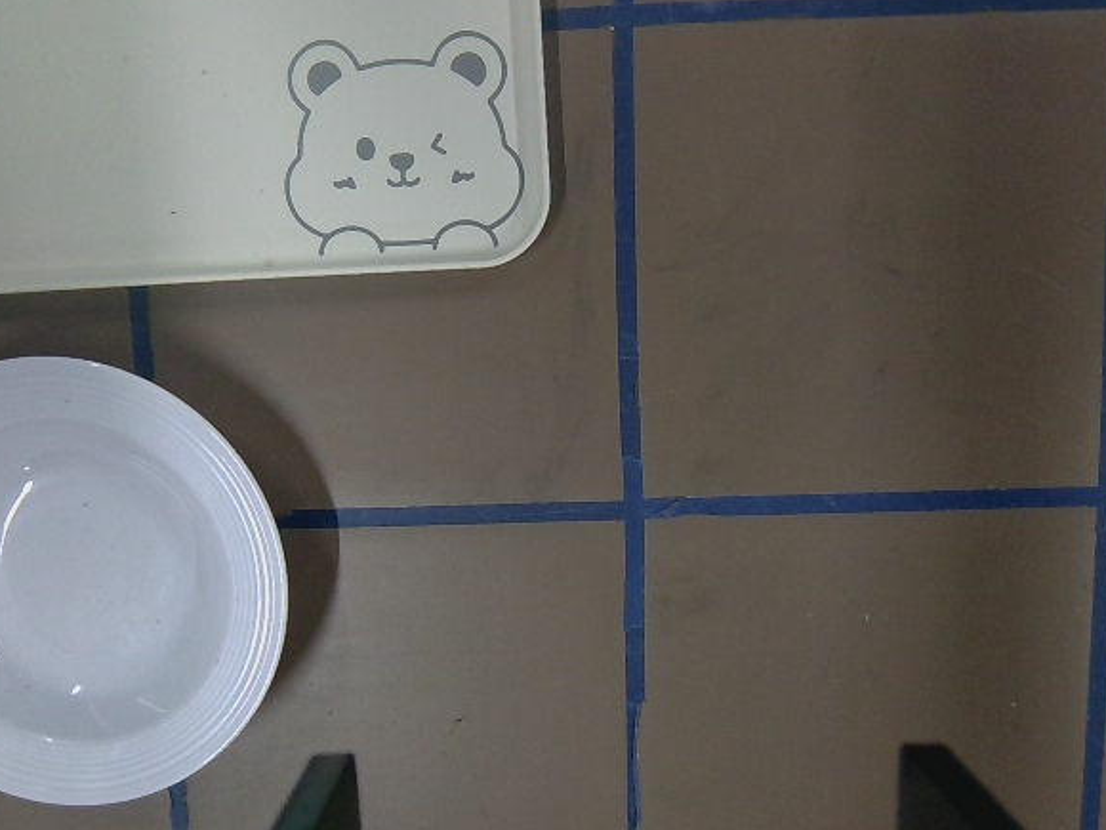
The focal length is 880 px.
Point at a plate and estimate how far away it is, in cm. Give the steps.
Pixel: (115, 563)
Endpoints: (114, 369), (114, 800)
Apparent size = 800 − 369 = 431 px
True size ≈ 21.7 cm
Distance = focal length × true size ÷ apparent size = 880 × 21.7 ÷ 431 = 44.3 cm
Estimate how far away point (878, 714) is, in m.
0.456
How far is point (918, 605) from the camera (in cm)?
44.9
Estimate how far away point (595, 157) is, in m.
0.426
